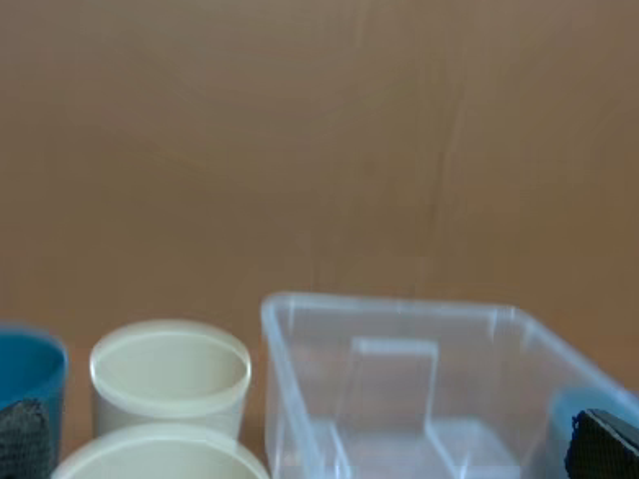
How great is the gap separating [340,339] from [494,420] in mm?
195

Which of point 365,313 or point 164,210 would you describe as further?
point 164,210

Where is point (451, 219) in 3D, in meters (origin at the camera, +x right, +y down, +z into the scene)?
(0.178, -0.026, 0.719)

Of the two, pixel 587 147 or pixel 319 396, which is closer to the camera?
pixel 319 396

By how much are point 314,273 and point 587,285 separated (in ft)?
1.456

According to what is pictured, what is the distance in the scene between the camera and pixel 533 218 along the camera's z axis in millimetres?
756

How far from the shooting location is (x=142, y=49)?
0.548 meters

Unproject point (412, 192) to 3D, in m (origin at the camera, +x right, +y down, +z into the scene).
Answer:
(0.120, -0.061, 0.690)

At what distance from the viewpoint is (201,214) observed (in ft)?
2.037

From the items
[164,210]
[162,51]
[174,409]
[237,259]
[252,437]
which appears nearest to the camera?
[174,409]

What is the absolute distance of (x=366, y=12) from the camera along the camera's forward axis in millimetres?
602

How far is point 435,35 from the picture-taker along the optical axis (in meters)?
0.633

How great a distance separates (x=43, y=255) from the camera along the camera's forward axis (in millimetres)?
585

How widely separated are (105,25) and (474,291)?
577 millimetres

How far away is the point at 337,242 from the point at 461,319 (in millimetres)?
191

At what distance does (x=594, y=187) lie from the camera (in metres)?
0.769

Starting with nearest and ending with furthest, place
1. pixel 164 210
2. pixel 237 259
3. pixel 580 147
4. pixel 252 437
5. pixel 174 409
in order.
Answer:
pixel 174 409 < pixel 252 437 < pixel 164 210 < pixel 237 259 < pixel 580 147

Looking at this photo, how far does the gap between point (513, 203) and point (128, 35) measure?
0.532 metres

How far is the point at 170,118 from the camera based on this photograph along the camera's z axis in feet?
1.894

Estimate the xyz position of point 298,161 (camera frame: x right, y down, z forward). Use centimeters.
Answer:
(-2.5, -9.3, 63.3)

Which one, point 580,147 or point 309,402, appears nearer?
point 309,402

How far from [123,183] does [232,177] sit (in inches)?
4.78

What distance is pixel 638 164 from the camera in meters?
0.780
